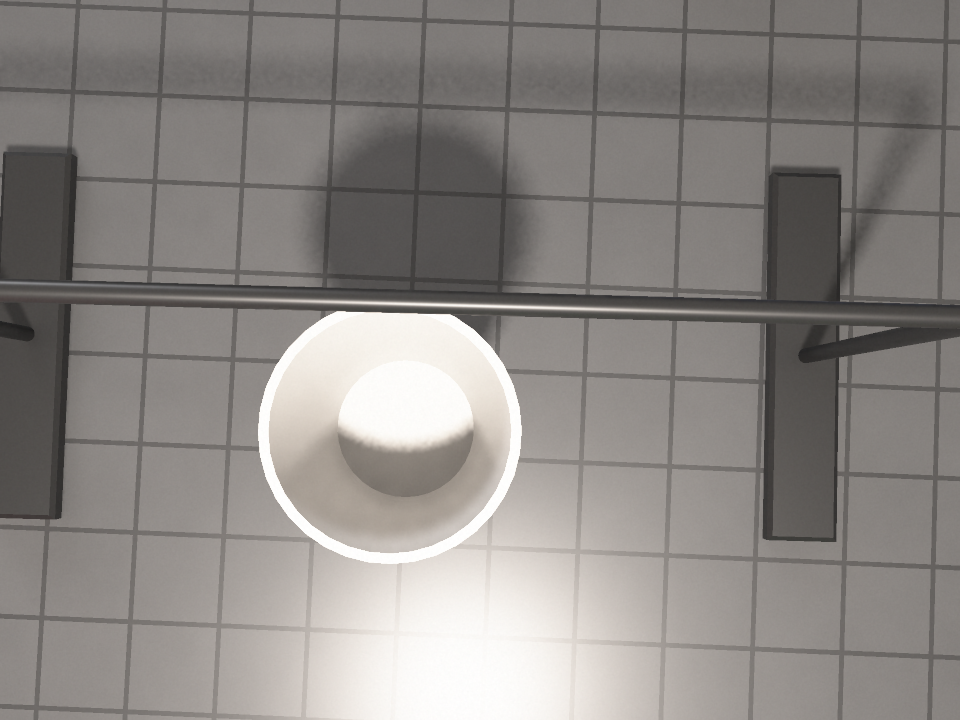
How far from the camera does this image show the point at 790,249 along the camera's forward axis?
0.526 meters

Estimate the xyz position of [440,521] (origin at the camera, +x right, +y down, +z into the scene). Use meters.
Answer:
(-0.012, 0.050, 0.374)

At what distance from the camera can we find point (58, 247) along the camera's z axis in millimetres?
527

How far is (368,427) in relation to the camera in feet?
1.389

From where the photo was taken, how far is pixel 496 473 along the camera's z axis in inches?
14.23

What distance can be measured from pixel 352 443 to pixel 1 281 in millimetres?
138

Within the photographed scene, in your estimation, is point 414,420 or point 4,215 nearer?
point 414,420

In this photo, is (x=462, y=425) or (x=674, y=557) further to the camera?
(x=674, y=557)

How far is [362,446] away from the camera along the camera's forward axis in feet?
1.388

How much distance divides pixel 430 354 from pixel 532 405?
0.137 metres

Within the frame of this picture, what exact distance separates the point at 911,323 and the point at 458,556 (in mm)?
260

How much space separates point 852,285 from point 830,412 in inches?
2.33

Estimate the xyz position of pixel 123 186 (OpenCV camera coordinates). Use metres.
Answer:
(-0.159, -0.078, 0.540)

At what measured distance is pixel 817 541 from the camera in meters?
0.521

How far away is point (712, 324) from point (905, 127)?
124 millimetres

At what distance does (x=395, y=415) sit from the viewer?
423 millimetres

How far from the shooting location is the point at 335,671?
53.0cm

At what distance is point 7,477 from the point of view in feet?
1.713

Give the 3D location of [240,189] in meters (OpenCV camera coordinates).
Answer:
(-0.107, -0.076, 0.540)

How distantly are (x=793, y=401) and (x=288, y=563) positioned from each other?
0.759 feet

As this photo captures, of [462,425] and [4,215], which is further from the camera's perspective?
[4,215]
